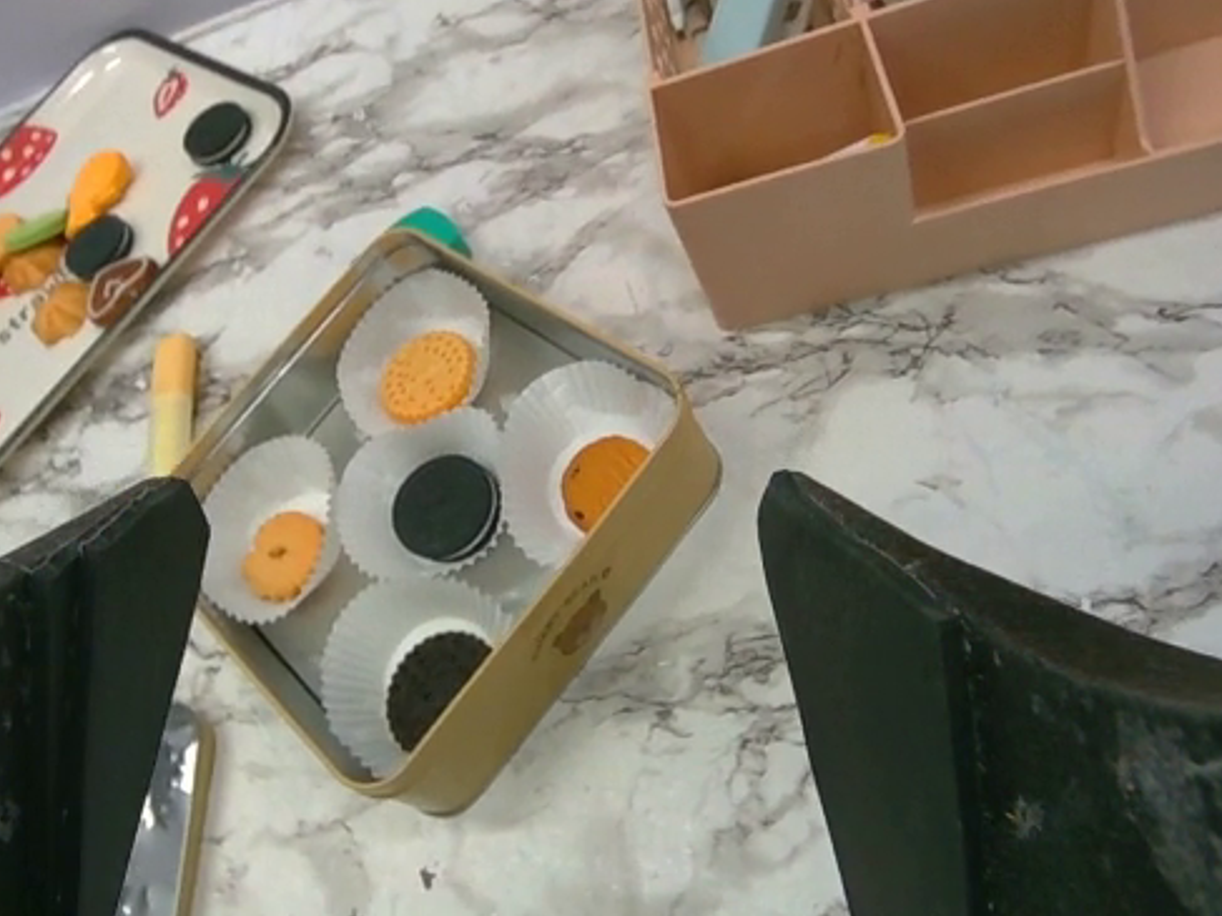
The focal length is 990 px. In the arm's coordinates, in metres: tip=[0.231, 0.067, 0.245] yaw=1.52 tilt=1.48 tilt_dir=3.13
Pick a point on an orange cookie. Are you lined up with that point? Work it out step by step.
Orange cookie: at (605, 465)
Where the gripper would land if lowered vertically: (773, 790)
Gap right in the picture ~ -0.044 m
Gap up in the picture ~ 0.125 m
Picture right, in the arm's axes = (cos(yaw), sin(yaw)) = (cos(1.52), sin(1.52)) = (0.051, 0.999)
Picture up, in the arm's axes = (-sin(yaw), cos(yaw)) = (-0.999, 0.051)
Move = gap right * picture right + gap up * picture up = -0.044 * (0.051, 0.999) + 0.125 * (-0.999, 0.051) = (-0.127, -0.038) m
New position = tip + move = (0.231, 0.067) + (-0.127, -0.038) = (0.104, 0.029) m
Length of the move = sqrt((-0.127)**2 + (-0.038)**2) = 0.133 m
Lined up (within 0.02 m)? 0.133 >= 0.02, so no
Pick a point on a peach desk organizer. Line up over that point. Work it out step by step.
Peach desk organizer: at (1100, 89)
Where the gripper would land if lowered vertically: (773, 790)
Gap right in the picture ~ 0.162 m
Gap up in the picture ~ 0.209 m
Picture right, in the arm's axes = (cos(yaw), sin(yaw)) = (cos(1.52), sin(1.52)) = (0.051, 0.999)
Picture up, in the arm's axes = (-sin(yaw), cos(yaw)) = (-0.999, 0.051)
Move = gap right * picture right + gap up * picture up = 0.162 * (0.051, 0.999) + 0.209 * (-0.999, 0.051) = (-0.201, 0.172) m
New position = tip + move = (0.231, 0.067) + (-0.201, 0.172) = (0.030, 0.239) m
Length of the move = sqrt((-0.201)**2 + 0.172**2) = 0.265 m
Lined up already (within 0.02 m)? 0.265 >= 0.02, so no
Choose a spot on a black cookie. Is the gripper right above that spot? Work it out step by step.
Black cookie: at (447, 503)
Where the gripper would land if lowered vertically: (773, 790)
Gap right in the picture ~ -0.112 m
Gap up in the picture ~ 0.120 m
Picture right, in the arm's axes = (cos(yaw), sin(yaw)) = (cos(1.52), sin(1.52)) = (0.051, 0.999)
Picture up, in the arm's axes = (-sin(yaw), cos(yaw)) = (-0.999, 0.051)
Move = gap right * picture right + gap up * picture up = -0.112 * (0.051, 0.999) + 0.120 * (-0.999, 0.051) = (-0.126, -0.106) m
New position = tip + move = (0.231, 0.067) + (-0.126, -0.106) = (0.105, -0.039) m
Length of the move = sqrt((-0.126)**2 + (-0.106)**2) = 0.165 m
Lined up (within 0.02 m)? 0.165 >= 0.02, so no
